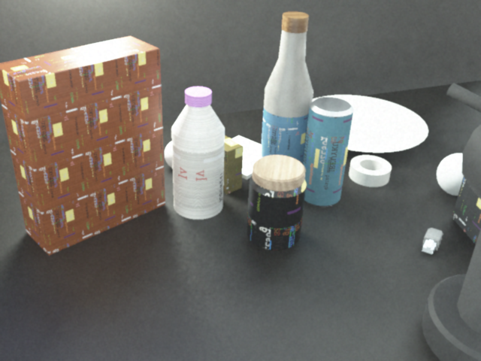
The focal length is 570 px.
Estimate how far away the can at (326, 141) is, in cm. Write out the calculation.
True size ≈ 14.0 cm
Edges: (316, 206), (333, 97)
Apparent size = √((333 - 316)² + (206 - 97)²) = 110 px
Distance from the camera = focal length · true size / apparent size = 570 · 14.0 / 110 = 72.5 cm
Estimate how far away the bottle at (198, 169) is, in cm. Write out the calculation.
True size ≈ 16.2 cm
Edges: (198, 86), (198, 219)
Apparent size = 219 - 86 = 133 px
Distance from the camera = focal length · true size / apparent size = 570 · 16.2 / 133 = 69.4 cm
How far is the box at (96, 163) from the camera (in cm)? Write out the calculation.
True size ≈ 20.9 cm
Edges: (75, 48), (109, 228)
Apparent size = √((109 - 75)² + (228 - 48)²) = 183 px
Distance from the camera = focal length · true size / apparent size = 570 · 20.9 / 183 = 65.1 cm
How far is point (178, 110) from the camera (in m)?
0.960
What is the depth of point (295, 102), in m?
0.680
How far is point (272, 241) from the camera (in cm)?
63.7
